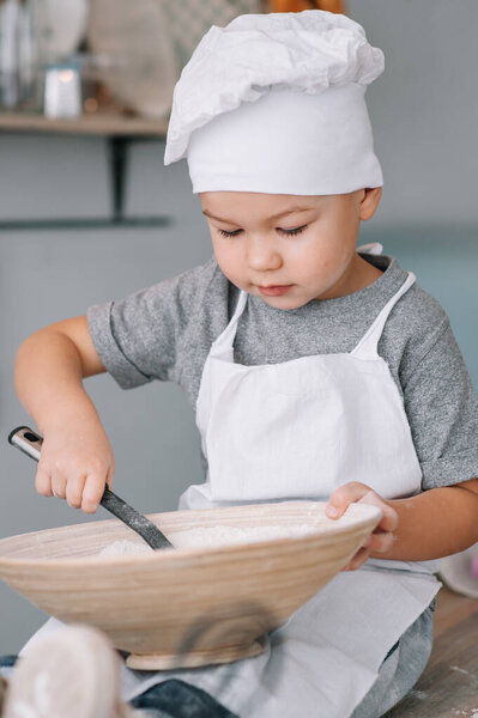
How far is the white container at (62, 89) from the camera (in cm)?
155.4
